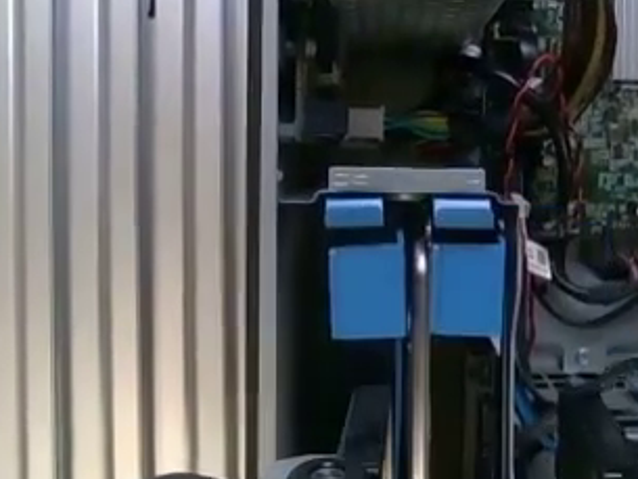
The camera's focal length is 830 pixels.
Q1. Between the disk at (423, 371) and pixel (116, 310), which is nearer the lens?
A1. Should be the disk at (423, 371).

Q2. Along the viewing direction, how far away is pixel (448, 318)? (in centimeters)
A2. Approximately 23.4 centimetres.

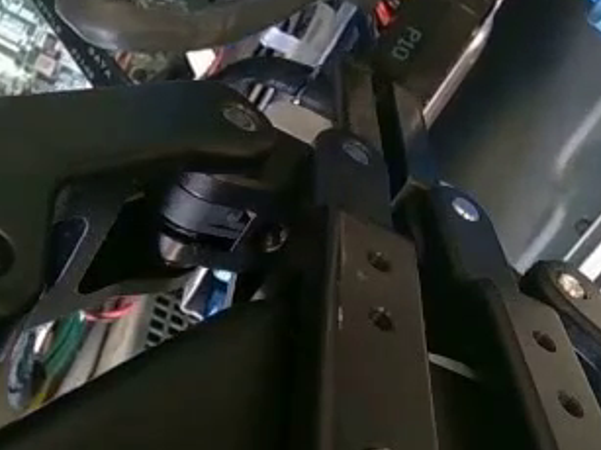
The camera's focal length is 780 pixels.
Q3. Between pixel (214, 445) and pixel (453, 355), which is nearer the lens?
A3. Should be pixel (214, 445).

Q4. Along the viewing direction, how far away is pixel (474, 278)? (in centimeters)
A4. Approximately 10.6 centimetres.

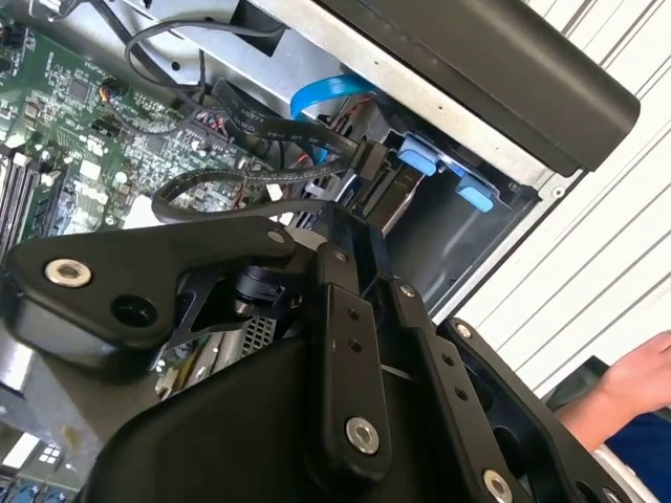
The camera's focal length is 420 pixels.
Q5. Between pixel (89, 344) and pixel (169, 62), which is nearer the lens?
A5. Should be pixel (89, 344).

Q6. Along the viewing direction, how far away is pixel (456, 384)? (in centimeters)
A6. Approximately 8.8 centimetres.

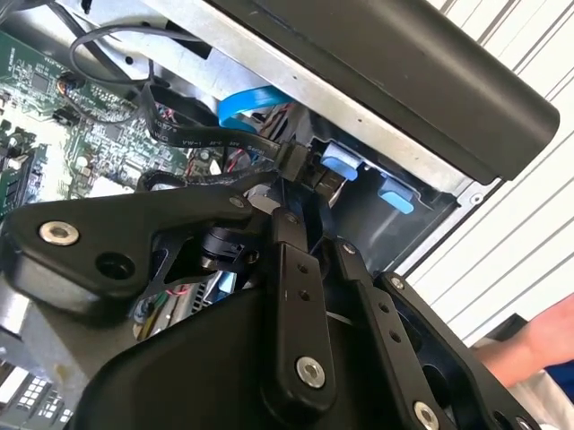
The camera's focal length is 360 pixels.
Q7. Between pixel (404, 344) and pixel (451, 111), which is nearer the lens?
A7. Should be pixel (404, 344).

Q8. Along the viewing direction, how far away is pixel (262, 344)? (in centimeters)
A8. Approximately 7.4 centimetres.

